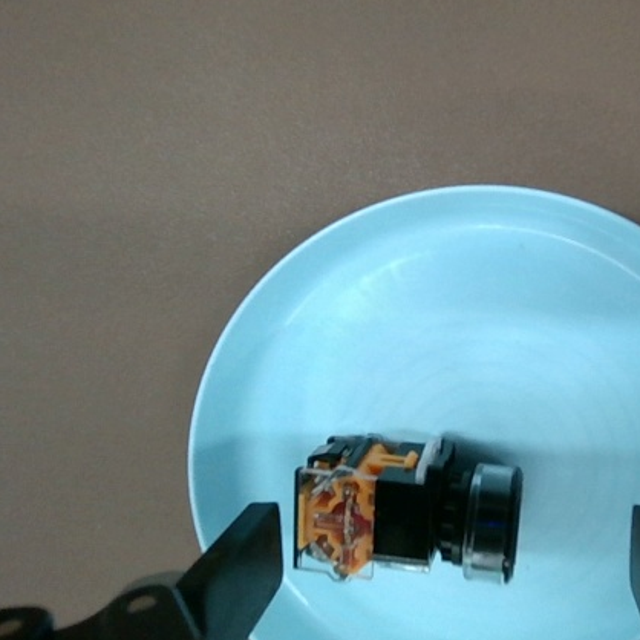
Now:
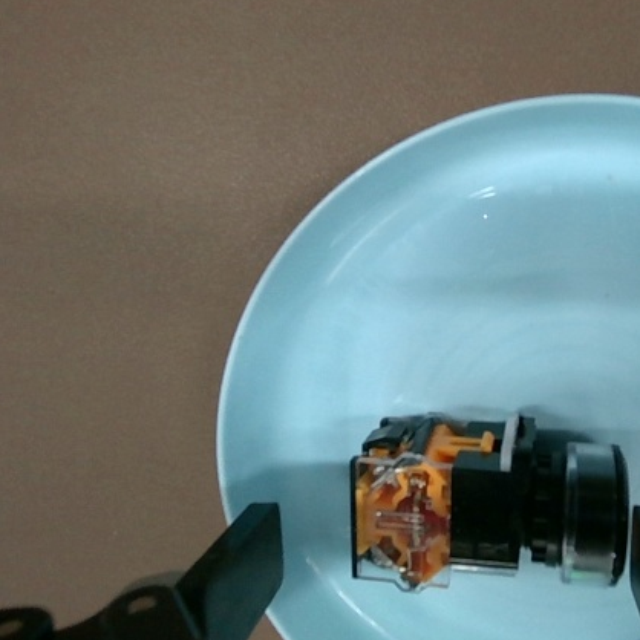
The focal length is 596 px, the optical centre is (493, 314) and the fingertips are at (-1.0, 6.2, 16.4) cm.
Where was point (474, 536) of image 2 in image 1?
[393, 536]
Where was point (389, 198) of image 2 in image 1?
[340, 257]
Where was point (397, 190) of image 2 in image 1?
[347, 251]
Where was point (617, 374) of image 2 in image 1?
[525, 408]
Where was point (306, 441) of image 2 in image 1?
[265, 453]
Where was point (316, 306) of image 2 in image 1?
[277, 341]
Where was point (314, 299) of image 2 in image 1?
[276, 335]
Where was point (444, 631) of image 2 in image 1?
[370, 619]
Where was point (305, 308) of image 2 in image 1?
[268, 343]
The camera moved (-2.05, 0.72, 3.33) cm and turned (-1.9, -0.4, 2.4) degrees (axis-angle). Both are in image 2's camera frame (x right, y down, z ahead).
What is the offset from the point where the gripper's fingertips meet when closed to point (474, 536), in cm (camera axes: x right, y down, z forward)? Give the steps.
Same point in image 1: (393, 536)
Lens distortion: small
Without the rotation = (393, 536) rotated by (1.9, 0.4, -2.4) degrees = (407, 517)
Disparity in x = 407 - 474 = -67 px
Pixels from centre = 407 - 493 = -86 px
Depth = (focal length · move right - pixels from centre · move ahead) / disparity = (596 · (-2.05) - (-86) · 3.33) / (-67) = (-1221.8 - (-286.38)) / (-67) = -935.42 / (-67) = 14.0 cm
Right of the camera = (x - centre x) · depth / focal length = (474 - 493) · 14.0 / 596 = -0.4 cm
Down from the camera = (y - centre y) · depth / focal length = (536 - 314) · 14.0 / 596 = 5.2 cm
From the fingertips = (right, down, depth) - fingertips = (-0.4, 5.2, 14.0) - (-1.0, 6.2, 16.4) = (0.6, -1.0, -2.4) cm
Between the fingers? maybe
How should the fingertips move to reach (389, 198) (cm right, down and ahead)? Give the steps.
Same point in image 1: (340, 257)
Lens distortion: small
Without the rotation = (340, 257) rotated by (1.9, 0.4, -2.4) degrees = (341, 244)
Disparity in x = 341 - 389 = -48 px
Pixels from centre = 341 - 493 = -152 px
Depth = (focal length · move right - pixels from centre · move ahead) / disparity = (596 · (-2.05) - (-152) · 3.33) / (-48) = (-1221.8 - (-506.16)) / (-48) = -715.64 / (-48) = 14.9 cm
Right of the camera = (x - centre x) · depth / focal length = (389 - 493) · 14.9 / 596 = -2.6 cm
Down from the camera = (y - centre y) · depth / focal length = (198 - 314) · 14.9 / 596 = -2.9 cm
From the fingertips = (right, down, depth) - fingertips = (-2.6, -2.9, 14.9) - (-1.0, 6.2, 16.4) = (-1.6, -9.1, -1.5) cm
Between the fingers? no
